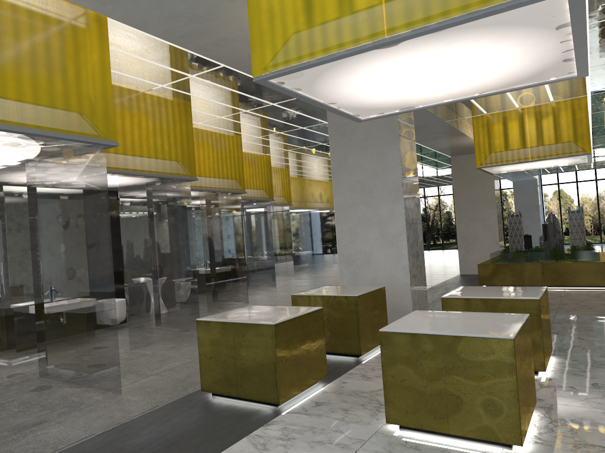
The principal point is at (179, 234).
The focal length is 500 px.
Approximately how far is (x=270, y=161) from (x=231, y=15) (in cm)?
1603

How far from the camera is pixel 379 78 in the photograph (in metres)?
6.24

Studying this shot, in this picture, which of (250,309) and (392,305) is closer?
(250,309)

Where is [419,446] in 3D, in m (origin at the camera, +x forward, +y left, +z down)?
(5.25, -2.48, 2.21)

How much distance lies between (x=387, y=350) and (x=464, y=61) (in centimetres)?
343

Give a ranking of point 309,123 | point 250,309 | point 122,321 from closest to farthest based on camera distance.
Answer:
point 250,309
point 122,321
point 309,123

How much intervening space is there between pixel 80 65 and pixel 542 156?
1556cm

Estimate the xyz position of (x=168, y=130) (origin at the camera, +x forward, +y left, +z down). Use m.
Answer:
(12.29, 0.27, -2.53)

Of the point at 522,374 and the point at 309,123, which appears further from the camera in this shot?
the point at 309,123

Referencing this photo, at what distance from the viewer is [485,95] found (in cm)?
734

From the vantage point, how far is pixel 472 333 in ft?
17.0

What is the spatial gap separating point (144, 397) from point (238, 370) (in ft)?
5.24

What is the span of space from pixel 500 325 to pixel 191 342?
6.92m

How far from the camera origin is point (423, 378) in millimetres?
5414

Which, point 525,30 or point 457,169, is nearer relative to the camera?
point 525,30

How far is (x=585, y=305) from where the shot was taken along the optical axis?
42.0ft

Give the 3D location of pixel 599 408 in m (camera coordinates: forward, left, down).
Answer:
(5.96, -4.95, 2.06)

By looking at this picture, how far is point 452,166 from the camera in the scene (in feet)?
75.1

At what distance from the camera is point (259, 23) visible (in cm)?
587

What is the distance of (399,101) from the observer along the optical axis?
7406mm

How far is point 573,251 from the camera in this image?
16124mm

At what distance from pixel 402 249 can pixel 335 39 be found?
7.26 meters

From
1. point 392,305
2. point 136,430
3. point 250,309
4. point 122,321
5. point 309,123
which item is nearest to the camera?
point 136,430
